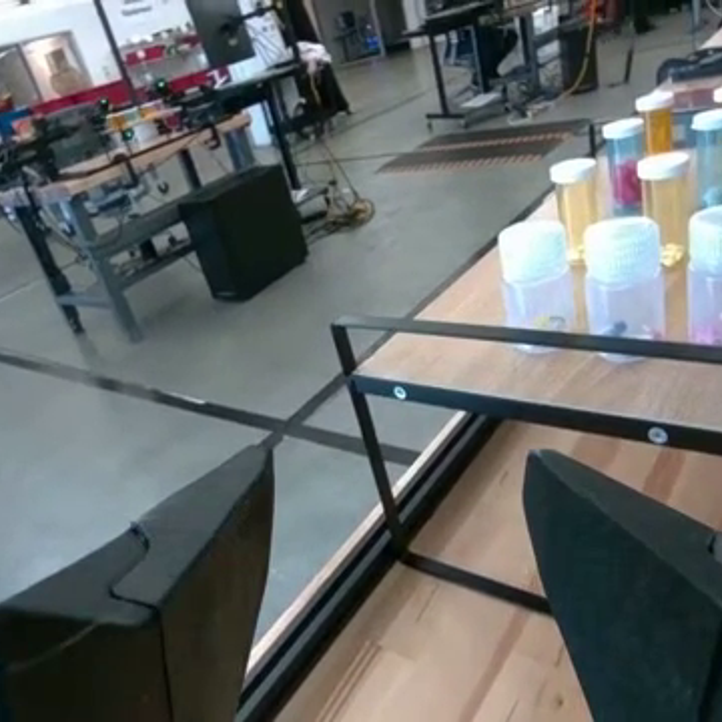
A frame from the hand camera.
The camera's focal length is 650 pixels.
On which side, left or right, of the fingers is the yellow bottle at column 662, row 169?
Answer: right
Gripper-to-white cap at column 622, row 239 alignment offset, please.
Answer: right 10.7 cm / up 1.1 cm
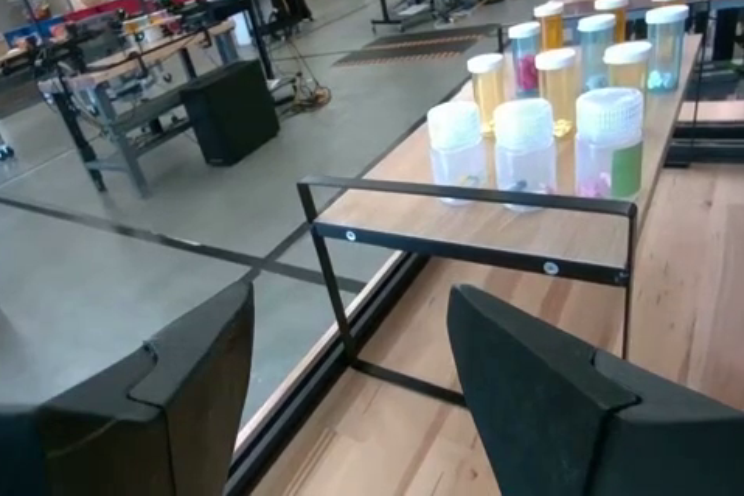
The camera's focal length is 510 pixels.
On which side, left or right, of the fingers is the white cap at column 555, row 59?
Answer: right
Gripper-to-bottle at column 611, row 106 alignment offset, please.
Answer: right 14.1 cm / up 2.3 cm
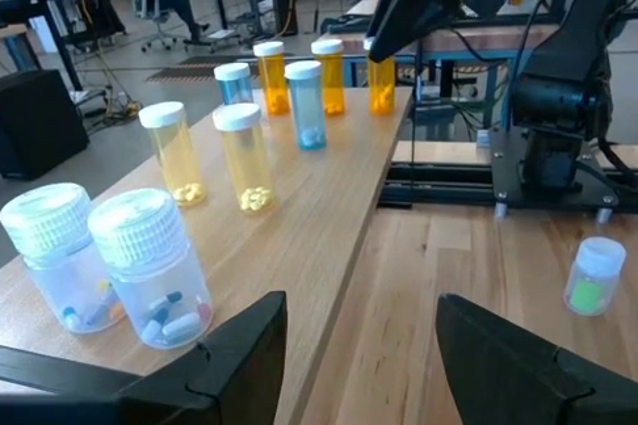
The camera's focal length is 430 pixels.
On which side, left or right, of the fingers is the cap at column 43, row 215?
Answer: left
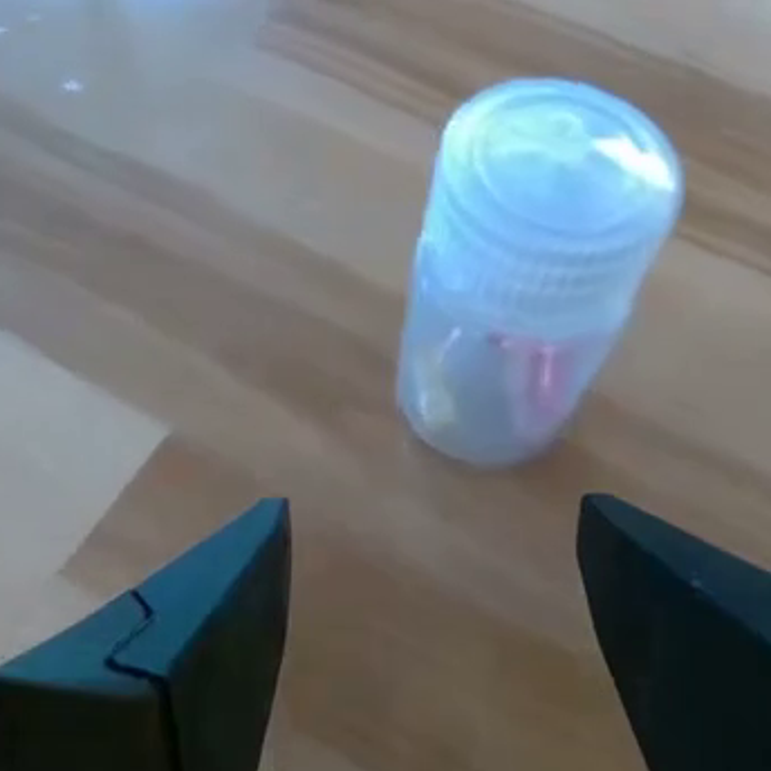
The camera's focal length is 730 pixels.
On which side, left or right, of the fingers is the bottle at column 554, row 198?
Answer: right
